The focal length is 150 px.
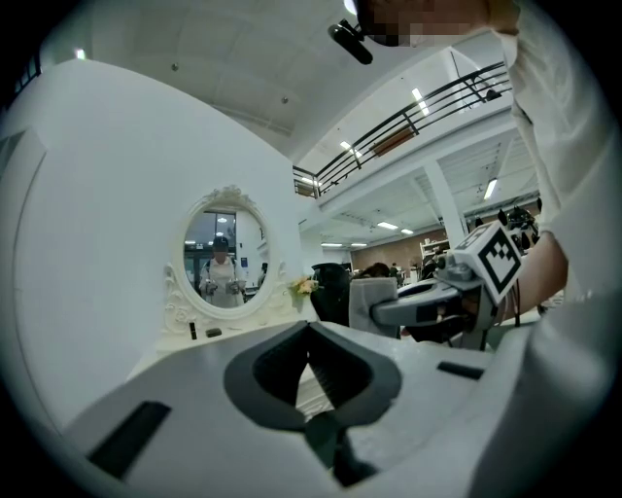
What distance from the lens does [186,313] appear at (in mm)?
503

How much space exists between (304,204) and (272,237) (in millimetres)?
2724

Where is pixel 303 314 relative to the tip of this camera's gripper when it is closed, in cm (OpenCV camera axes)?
(-5.0, 36.0, 75.4)

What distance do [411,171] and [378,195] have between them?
90.5 cm

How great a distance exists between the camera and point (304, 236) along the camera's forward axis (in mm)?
4387

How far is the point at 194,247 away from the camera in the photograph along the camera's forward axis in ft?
2.026

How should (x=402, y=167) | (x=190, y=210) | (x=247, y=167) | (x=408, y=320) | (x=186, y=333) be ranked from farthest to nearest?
(x=402, y=167), (x=247, y=167), (x=190, y=210), (x=186, y=333), (x=408, y=320)

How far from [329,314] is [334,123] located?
14.992 ft

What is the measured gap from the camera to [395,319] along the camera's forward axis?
14.3 cm

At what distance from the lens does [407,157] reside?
73.53 inches

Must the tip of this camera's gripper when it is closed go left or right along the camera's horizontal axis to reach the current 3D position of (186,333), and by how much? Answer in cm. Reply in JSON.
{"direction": "left", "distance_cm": 54.3}

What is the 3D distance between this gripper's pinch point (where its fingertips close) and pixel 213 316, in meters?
0.707

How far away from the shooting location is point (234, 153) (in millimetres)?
824

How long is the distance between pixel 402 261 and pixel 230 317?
6.267 m

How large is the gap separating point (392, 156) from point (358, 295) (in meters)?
2.778

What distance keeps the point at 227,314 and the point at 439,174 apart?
9.110 feet

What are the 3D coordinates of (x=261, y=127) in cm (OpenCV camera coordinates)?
(-157.5, -392.4, 383.5)

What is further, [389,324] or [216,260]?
[216,260]

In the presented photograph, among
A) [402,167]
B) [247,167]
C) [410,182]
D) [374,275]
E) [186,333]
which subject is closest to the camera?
[186,333]

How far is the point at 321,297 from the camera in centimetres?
109.3

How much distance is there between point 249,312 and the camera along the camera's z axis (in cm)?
68.3

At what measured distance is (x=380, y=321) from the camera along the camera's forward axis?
15.3 cm

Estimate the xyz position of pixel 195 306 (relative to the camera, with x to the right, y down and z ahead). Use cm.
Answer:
(-52.0, 26.6, 53.9)

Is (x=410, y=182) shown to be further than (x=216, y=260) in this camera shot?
Yes

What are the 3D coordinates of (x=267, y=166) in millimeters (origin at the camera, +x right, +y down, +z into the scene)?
(-317, -608, 983)

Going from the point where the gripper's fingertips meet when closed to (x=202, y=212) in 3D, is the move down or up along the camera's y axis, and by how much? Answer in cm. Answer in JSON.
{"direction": "up", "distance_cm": 24.3}

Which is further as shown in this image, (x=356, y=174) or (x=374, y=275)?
(x=356, y=174)
